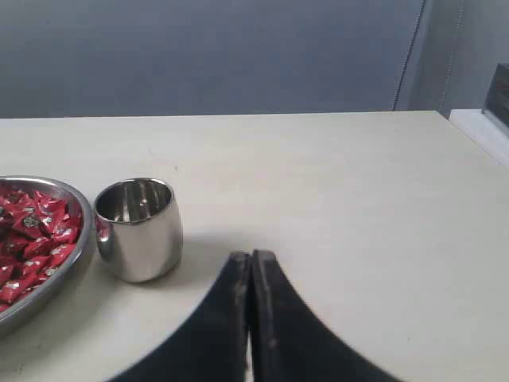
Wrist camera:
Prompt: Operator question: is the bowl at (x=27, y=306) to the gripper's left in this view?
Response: Yes.

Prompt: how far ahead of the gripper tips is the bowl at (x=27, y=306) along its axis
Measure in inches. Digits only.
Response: 5.5

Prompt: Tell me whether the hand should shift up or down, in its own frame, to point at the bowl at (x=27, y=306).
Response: down

